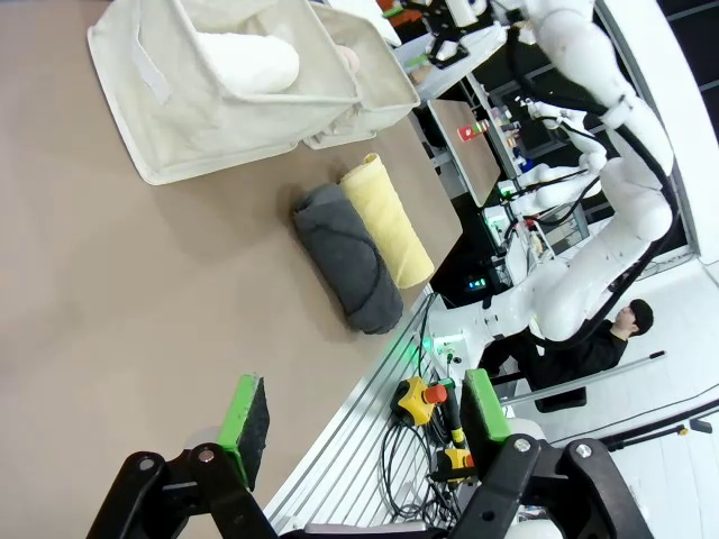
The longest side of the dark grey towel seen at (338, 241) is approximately 0.20 m.
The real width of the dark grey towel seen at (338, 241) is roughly 0.08 m.
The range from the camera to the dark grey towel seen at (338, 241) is 0.50 m.
